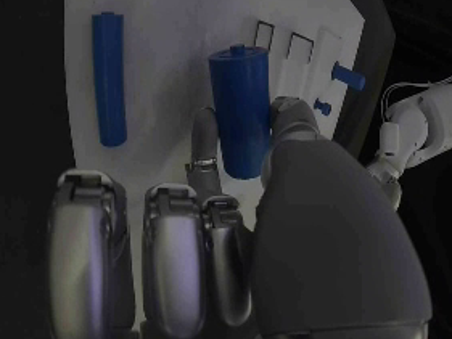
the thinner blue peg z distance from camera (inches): 3.2
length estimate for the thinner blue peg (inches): 2.0
